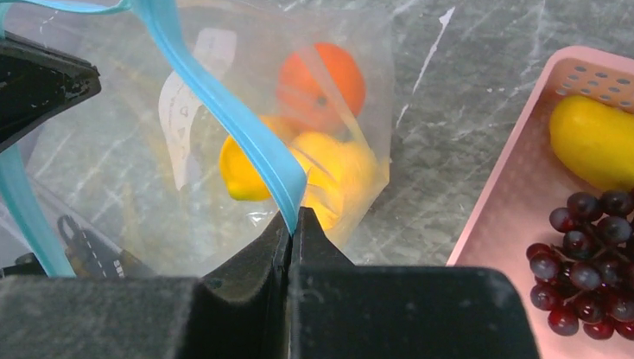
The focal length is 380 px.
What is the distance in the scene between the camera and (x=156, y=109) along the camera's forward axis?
0.508 meters

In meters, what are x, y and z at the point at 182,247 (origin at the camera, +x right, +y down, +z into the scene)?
(-0.169, 0.086, 0.472)

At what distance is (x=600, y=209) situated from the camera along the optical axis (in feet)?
0.928

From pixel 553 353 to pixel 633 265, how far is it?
0.116m

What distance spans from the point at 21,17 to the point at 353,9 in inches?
18.26

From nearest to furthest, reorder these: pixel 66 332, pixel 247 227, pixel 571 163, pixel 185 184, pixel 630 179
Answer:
pixel 66 332
pixel 630 179
pixel 571 163
pixel 247 227
pixel 185 184

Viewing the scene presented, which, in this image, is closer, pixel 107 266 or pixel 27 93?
pixel 27 93

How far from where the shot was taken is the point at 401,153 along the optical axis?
0.396 meters

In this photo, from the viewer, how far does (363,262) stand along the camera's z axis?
1.305 feet

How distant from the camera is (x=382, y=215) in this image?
1.299ft

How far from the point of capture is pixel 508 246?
35.2cm

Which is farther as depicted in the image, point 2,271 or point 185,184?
point 185,184

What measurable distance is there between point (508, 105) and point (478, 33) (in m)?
0.083

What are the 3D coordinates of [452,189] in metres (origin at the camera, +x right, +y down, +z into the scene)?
(0.135, 0.010, 0.376)

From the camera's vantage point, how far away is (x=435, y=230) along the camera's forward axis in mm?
377

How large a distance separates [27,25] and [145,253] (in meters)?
0.369

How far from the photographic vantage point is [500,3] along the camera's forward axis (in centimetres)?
37.7

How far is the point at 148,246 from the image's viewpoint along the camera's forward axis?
490 millimetres

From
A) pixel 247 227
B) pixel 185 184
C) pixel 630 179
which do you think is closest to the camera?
pixel 630 179

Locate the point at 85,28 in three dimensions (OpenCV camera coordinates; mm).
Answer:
(-364, -237, 570)

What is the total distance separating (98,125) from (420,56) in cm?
45.6

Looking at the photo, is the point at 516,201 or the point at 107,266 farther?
the point at 107,266

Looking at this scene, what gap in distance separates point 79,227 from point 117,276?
0.108 m
